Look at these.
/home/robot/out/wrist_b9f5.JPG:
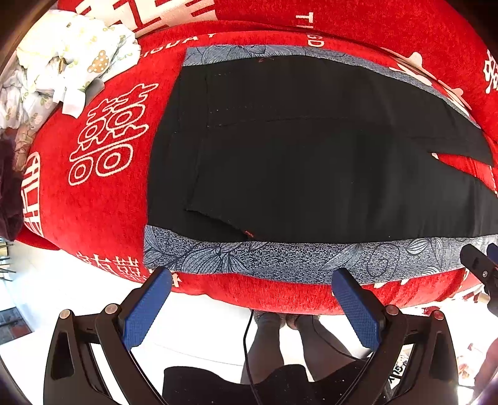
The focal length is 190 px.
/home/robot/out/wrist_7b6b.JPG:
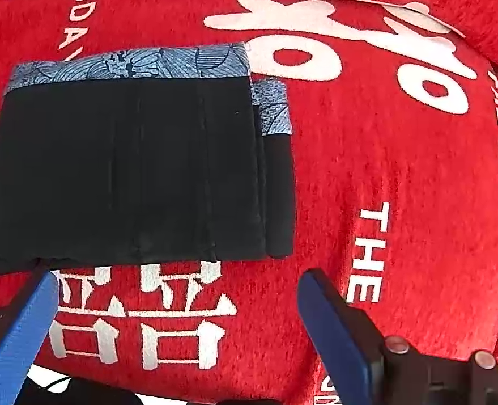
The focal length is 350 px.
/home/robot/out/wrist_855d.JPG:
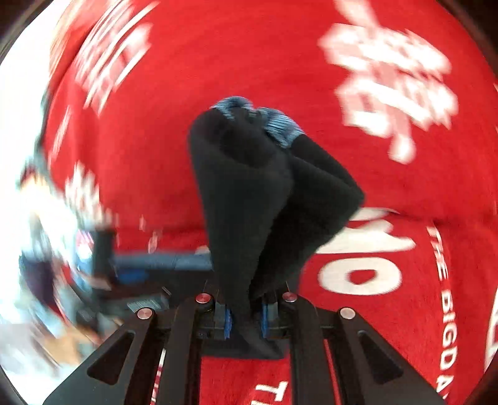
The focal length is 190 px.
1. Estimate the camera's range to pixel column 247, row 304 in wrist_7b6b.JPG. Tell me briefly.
Roughly 345 mm from the viewpoint.
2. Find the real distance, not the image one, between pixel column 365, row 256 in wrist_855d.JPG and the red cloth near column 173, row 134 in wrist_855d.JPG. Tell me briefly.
About 377 mm, straight-line.
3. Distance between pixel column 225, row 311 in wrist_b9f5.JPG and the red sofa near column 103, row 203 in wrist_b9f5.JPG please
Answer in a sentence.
The distance is about 623 mm.
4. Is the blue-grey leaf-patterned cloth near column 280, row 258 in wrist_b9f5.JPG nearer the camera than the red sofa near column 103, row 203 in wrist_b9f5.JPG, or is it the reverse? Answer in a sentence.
The closer one is the blue-grey leaf-patterned cloth.
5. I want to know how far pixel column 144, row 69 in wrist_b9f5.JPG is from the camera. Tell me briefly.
242 mm from the camera.
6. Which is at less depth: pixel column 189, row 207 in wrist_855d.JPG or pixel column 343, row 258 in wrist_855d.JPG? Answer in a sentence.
Pixel column 343, row 258 in wrist_855d.JPG is nearer.
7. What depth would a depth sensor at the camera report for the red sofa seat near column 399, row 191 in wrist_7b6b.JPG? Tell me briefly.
Depth: 371 mm.
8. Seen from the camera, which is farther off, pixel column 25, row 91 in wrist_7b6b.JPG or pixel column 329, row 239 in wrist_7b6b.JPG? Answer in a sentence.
Pixel column 329, row 239 in wrist_7b6b.JPG is the farther one.
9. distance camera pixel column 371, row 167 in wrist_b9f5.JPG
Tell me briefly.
Looks like 186 mm.
